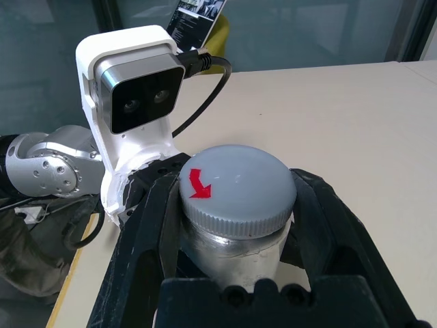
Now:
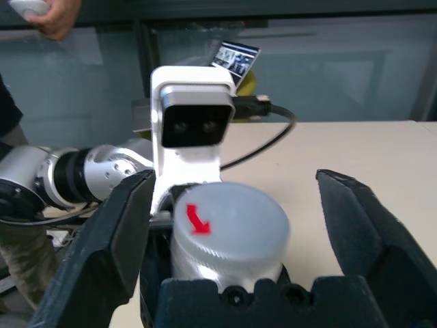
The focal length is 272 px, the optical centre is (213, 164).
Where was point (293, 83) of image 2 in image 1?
[264, 30]
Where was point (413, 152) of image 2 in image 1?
[386, 101]
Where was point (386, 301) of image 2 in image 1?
on the gripper
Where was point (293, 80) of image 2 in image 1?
[264, 27]
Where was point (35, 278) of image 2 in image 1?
[11, 258]
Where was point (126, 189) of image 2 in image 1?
on the gripper
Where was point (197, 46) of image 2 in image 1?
out of view
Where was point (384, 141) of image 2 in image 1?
[358, 90]
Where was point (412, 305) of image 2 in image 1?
on the gripper
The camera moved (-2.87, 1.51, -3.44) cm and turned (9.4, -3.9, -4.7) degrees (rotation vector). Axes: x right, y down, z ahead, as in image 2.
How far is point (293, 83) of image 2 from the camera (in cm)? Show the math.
In image 1: (264, 30)
Lens distortion: small
Without the rotation = (264, 30) rotated by (-9.4, 3.9, 4.7) degrees = (288, 85)
Shift in x = 288 - 293 = -5 px, too small to triangulate
Depth by eye ≈ 110.5 cm
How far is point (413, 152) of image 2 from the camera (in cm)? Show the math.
In image 1: (386, 101)
Lens distortion: small
Without the rotation = (386, 101) rotated by (-9.4, 3.9, 4.7) degrees = (412, 160)
Shift in y = 160 - 152 = 8 px, too small to triangulate
Depth by eye ≈ 55.1 cm
